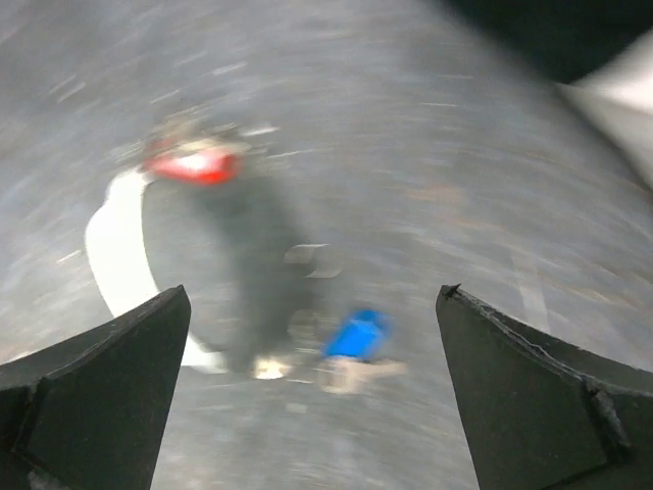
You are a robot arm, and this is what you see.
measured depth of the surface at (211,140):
28.8 centimetres.
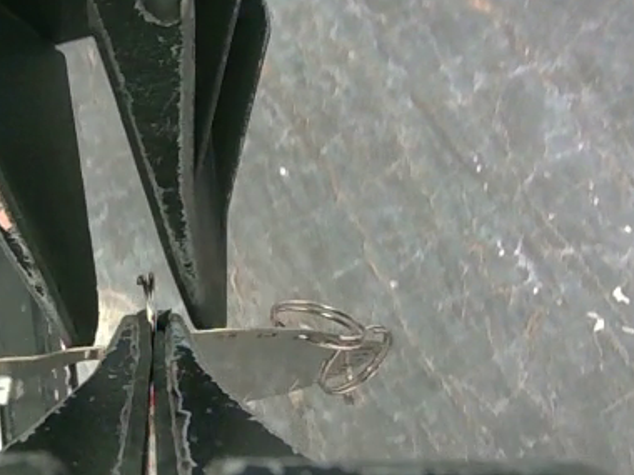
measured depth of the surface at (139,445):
8.0 centimetres.
